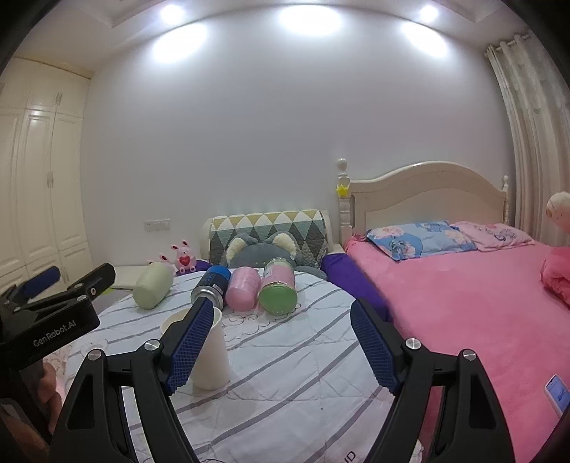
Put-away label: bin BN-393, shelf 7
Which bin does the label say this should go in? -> Bin BN-393
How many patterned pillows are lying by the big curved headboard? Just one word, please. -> Two
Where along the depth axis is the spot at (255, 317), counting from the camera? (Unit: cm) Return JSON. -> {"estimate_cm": 36.5}
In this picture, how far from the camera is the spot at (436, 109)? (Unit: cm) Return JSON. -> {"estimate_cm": 107.6}
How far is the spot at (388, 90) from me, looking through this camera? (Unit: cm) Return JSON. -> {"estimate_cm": 107.7}
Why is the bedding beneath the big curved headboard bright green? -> It isn't green; the bedding there is pink.
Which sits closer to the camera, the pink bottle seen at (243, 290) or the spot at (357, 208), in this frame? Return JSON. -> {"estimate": "pink bottle seen at (243, 290)"}
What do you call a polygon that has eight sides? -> A polygon with eight sides is called an octagon.
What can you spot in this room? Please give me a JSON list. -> ["bed", "headboard", "pillows", "curtain", "wardrobe", "striped surface", "rounded cylinder-shaped objects", "white open-topped container", "soft toy", "black gripper jaws", "ceiling lights"]
